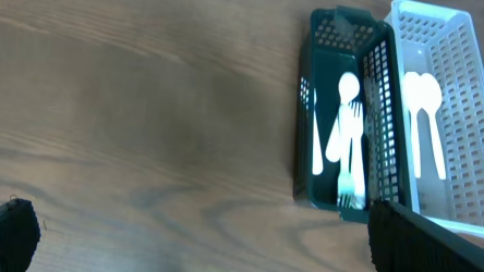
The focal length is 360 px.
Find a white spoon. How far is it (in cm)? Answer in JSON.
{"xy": [350, 87], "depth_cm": 56.0}
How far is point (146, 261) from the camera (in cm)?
44.0
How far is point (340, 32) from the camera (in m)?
0.551
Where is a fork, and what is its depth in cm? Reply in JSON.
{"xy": [345, 181], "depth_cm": 49.4}
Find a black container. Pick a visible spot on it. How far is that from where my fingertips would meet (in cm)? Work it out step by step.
Where the fingertips would meet: pixel (194, 218), depth ≈ 9.5 cm
Black container: pixel (350, 39), depth ≈ 56.2 cm
Ahead = object depth - fingertip depth = 56.2 - 9.5 = 46.7 cm
Right of the fingertips ≈ 24.4 cm
Down from the fingertips ≈ -12.0 cm
Straight-line distance = √(ahead² + right² + down²) = √(46.7² + 24.4² + (-12.0)²) = 54.0 cm
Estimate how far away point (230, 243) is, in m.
0.458
